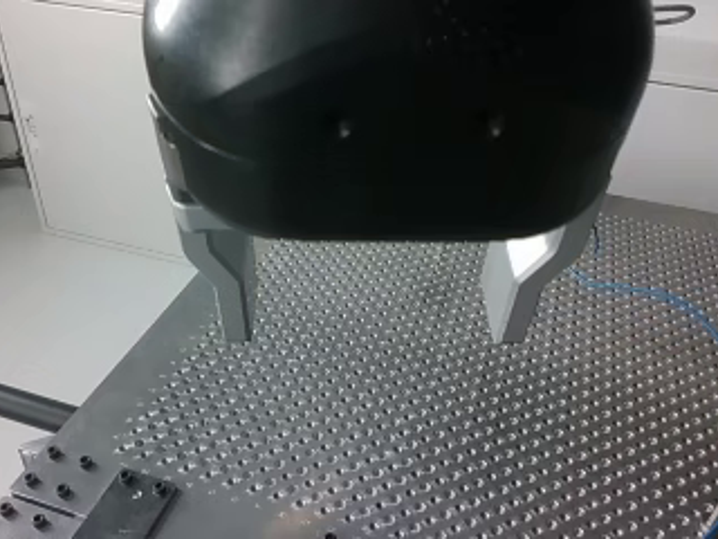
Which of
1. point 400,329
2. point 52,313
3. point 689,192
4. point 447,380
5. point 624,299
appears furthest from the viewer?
point 52,313

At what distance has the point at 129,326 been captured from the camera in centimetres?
173.4

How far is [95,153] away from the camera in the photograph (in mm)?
1803

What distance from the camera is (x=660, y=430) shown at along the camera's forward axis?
0.630 m

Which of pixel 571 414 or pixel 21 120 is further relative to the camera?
pixel 21 120

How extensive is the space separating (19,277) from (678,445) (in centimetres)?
176.5

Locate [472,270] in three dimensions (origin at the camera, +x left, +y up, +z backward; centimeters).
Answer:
(-13.5, -0.2, -82.3)

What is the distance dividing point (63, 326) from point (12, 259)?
0.378 meters

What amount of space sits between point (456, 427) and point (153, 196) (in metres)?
1.418

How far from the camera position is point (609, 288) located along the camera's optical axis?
811 mm

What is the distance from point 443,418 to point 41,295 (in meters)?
1.520

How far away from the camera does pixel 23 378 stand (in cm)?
156.2

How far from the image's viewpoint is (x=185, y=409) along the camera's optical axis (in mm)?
605

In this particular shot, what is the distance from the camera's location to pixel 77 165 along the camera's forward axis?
1.846 meters

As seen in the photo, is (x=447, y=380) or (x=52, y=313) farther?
(x=52, y=313)

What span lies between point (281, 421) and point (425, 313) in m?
0.220

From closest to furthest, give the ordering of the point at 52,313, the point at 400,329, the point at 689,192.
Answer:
1. the point at 400,329
2. the point at 689,192
3. the point at 52,313

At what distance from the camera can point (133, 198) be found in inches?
73.04

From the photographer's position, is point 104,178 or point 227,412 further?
point 104,178

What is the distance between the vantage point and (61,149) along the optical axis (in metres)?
1.830

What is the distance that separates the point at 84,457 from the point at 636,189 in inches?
46.83

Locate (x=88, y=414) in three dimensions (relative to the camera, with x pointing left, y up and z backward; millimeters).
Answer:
(240, -129, -592)

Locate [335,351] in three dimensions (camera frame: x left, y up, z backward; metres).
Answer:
(0.024, -0.083, -0.686)
